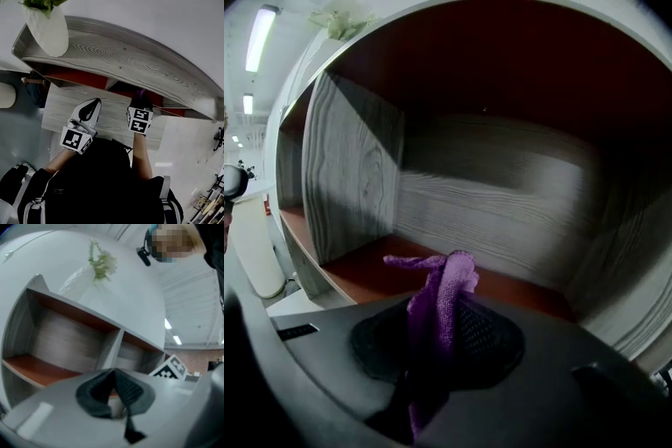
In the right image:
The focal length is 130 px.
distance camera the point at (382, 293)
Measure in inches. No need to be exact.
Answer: 4 in
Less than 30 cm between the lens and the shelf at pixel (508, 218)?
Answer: Yes
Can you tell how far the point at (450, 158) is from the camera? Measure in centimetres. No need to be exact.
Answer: 17 cm
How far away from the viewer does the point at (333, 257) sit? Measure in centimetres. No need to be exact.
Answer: 12 cm
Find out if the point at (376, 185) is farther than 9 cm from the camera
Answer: Yes
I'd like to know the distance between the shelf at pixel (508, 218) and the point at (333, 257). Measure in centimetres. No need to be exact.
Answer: 22 cm
